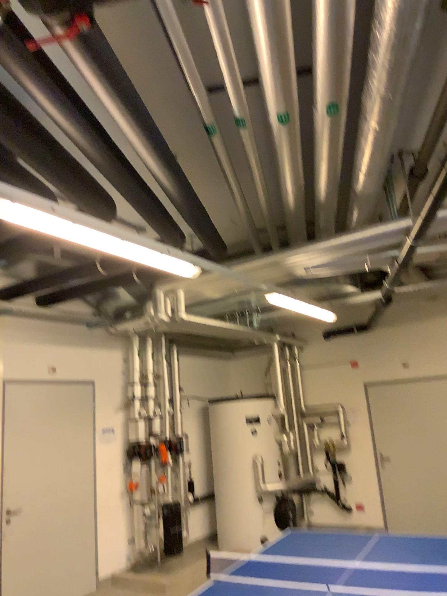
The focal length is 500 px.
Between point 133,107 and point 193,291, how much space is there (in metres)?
3.05

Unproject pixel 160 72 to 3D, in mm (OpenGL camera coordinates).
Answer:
(-340, 1207, -2727)

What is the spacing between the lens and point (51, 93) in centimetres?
197

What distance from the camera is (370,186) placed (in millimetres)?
3582

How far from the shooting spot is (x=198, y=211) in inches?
132

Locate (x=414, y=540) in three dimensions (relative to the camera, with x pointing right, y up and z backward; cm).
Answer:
(118, -153, -305)

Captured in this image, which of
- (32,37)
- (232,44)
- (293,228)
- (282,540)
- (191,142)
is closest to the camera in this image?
(32,37)

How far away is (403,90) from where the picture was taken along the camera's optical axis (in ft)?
10.1

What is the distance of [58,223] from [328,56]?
1545mm

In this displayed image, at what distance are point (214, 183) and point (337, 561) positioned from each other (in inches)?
112

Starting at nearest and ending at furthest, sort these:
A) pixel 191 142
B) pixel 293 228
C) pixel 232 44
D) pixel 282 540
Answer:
1. pixel 232 44
2. pixel 191 142
3. pixel 282 540
4. pixel 293 228

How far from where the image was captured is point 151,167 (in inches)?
107

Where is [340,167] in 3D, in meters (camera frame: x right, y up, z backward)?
(0.86, 0.91, -3.64)

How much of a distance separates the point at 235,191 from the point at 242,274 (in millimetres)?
1229

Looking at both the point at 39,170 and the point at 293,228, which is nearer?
the point at 39,170

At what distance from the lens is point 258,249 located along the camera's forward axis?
15.1ft

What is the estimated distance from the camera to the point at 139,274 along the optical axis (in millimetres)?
4566

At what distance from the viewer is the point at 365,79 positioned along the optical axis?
2.58m

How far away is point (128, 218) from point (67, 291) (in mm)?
2167

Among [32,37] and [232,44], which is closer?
[32,37]

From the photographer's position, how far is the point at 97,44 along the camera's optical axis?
1.98 metres

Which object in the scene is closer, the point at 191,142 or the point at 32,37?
the point at 32,37

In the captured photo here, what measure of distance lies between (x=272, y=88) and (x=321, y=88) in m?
0.25
